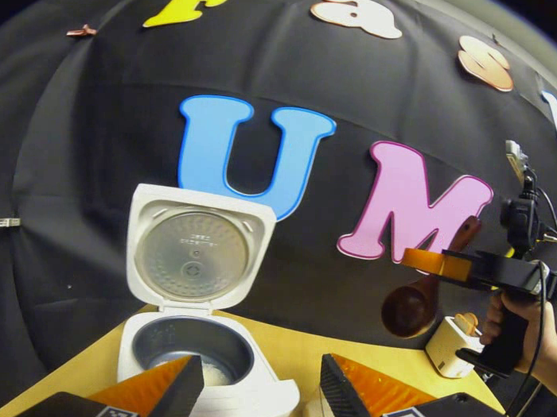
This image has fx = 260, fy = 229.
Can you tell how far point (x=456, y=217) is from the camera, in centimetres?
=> About 51.9cm.
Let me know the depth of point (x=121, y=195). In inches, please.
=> Looks like 22.7in.
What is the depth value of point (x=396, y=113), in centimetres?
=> Approximately 49.1cm.
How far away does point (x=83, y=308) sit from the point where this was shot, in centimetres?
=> Somewhere near 58.1cm.
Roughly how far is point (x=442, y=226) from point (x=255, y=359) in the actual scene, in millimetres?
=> ~533mm
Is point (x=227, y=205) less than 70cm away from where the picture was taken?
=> Yes
